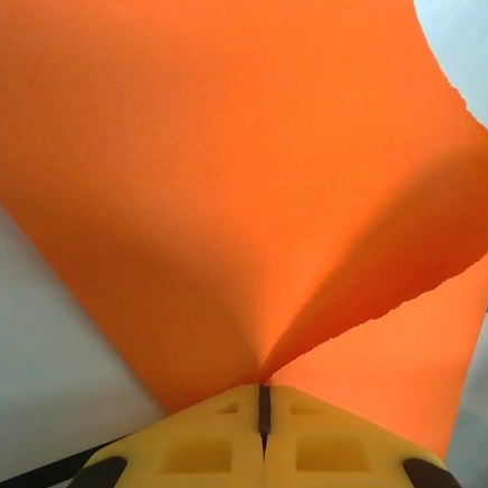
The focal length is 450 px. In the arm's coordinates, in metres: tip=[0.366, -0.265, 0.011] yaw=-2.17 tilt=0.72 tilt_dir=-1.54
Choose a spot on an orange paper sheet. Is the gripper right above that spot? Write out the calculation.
Orange paper sheet: pixel (246, 163)
Going straight down, the gripper lands at: (258, 404)
Gap right in the picture ≈ -0.004 m
Gap up in the picture ≈ 0.050 m
Picture right, in the arm's axes = (cos(yaw), sin(yaw)) = (cos(-2.17), sin(-2.17)) = (-0.564, -0.826)
Picture up, in the arm's axes = (-sin(yaw), cos(yaw)) = (0.826, -0.564)
Move = gap right × picture right + gap up × picture up = -0.004 × (-0.564, -0.826) + 0.050 × (0.826, -0.564) = (0.044, -0.025) m
New position = tip + move = (0.366, -0.265) + (0.044, -0.025) = (0.410, -0.290) m
Length of the move = √(0.044² + (-0.025)²) = 0.051 m
Lined up (within 0.02 m)? 0.051 ≥ 0.02, so no
